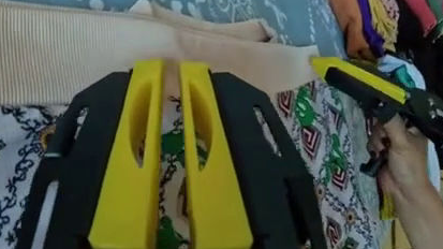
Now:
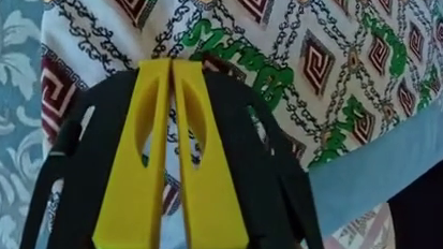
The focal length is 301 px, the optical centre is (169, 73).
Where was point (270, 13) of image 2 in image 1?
out of view
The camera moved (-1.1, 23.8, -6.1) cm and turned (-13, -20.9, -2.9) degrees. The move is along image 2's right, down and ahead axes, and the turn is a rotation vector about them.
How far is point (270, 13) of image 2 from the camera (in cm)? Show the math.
Match in image 1: out of view, so can't triangulate
Depth ≈ 28.5 cm
